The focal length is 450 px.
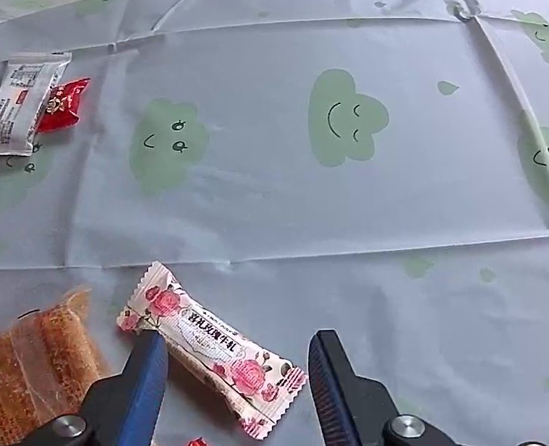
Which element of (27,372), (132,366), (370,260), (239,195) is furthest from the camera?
(239,195)

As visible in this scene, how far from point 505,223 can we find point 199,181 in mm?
158

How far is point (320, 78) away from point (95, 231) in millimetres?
154

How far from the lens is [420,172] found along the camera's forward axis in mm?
219

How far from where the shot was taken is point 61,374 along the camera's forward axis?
0.16 meters

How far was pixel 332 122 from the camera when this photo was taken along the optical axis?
0.778 ft

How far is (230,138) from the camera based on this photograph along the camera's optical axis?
237 mm

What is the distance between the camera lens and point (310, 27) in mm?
276

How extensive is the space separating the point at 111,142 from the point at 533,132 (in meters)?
0.25

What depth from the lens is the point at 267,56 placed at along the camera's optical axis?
0.27 m

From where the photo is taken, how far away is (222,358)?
0.547 feet

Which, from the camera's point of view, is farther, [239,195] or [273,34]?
[273,34]

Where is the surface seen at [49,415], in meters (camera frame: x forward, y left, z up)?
(0.149, 0.088, -0.077)

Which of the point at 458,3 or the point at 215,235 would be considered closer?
the point at 215,235

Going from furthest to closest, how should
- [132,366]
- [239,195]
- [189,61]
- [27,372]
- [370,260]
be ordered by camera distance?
[189,61]
[239,195]
[370,260]
[27,372]
[132,366]

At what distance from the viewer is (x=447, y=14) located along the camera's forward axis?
0.28m

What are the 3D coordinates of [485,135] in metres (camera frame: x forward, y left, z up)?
(0.227, -0.120, 0.049)

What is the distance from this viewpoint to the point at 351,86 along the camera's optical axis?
0.819 ft

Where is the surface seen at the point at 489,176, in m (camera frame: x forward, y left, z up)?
(0.215, -0.114, 0.025)

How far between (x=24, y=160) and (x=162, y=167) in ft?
0.31

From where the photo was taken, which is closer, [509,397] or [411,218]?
[509,397]

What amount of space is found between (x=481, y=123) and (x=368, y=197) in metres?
0.09

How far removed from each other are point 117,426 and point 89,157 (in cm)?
19.1
